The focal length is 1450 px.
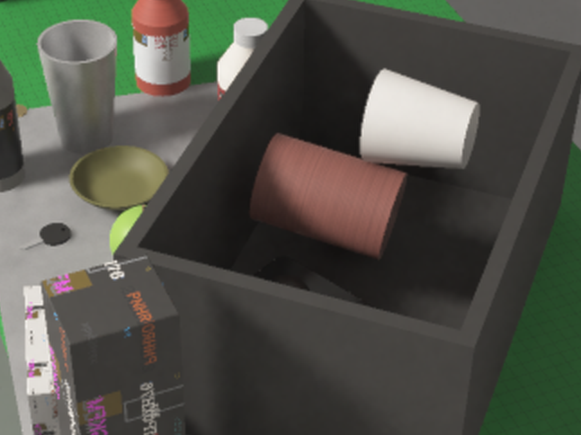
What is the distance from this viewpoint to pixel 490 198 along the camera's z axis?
4.379ft

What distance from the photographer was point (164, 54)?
1424mm

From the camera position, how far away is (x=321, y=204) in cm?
115.5

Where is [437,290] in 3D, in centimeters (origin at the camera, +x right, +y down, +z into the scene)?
(12.5, 6.2, 123.9)

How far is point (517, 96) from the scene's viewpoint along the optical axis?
1.265 meters

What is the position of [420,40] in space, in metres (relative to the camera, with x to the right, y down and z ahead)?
(0.112, -0.153, 1.264)

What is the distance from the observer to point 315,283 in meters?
1.231

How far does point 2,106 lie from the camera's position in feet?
4.202

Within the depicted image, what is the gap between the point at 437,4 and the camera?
1601mm

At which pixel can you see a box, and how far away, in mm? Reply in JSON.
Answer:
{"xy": [119, 394], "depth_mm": 950}

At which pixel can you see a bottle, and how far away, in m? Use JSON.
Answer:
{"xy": [160, 38], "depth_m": 1.411}

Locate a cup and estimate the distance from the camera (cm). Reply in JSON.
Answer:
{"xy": [81, 81], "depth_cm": 131.8}

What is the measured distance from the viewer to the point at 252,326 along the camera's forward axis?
101.2 cm
